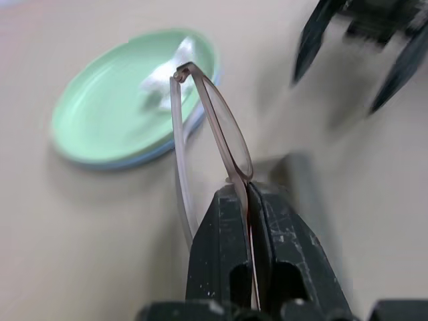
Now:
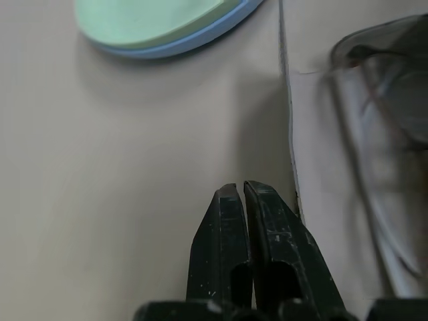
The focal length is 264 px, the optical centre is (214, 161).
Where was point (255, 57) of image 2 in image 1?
[187, 168]
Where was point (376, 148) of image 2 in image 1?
hidden
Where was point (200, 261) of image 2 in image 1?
on the gripper
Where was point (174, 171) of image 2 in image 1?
[124, 258]
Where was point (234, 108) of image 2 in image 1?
[171, 207]
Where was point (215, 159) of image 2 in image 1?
[156, 247]
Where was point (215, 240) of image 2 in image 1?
on the gripper
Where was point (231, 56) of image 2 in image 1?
[169, 167]
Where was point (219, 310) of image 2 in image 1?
on the gripper
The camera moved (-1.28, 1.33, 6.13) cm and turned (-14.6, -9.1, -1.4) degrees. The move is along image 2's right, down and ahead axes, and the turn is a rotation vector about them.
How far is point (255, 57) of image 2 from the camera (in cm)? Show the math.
Match in image 1: (187, 168)
Lens distortion: small
Corrected for the turn = (187, 168) rotated by (14.6, 9.1, 1.4) degrees = (230, 99)
Disparity in y = 99 - 57 = 42 px
Pixels from centre = 99 - 161 = -62 px
Depth = (focal length * move down - pixels from centre * move ahead) / disparity = (264 * 1.33 - (-62) * 6.13) / 42 = (351.12 - (-380.06)) / 42 = 731.18 / 42 = 17.4 cm
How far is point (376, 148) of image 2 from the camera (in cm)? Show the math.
Match in image 1: hidden, so can't triangulate
Depth ≈ 12.6 cm
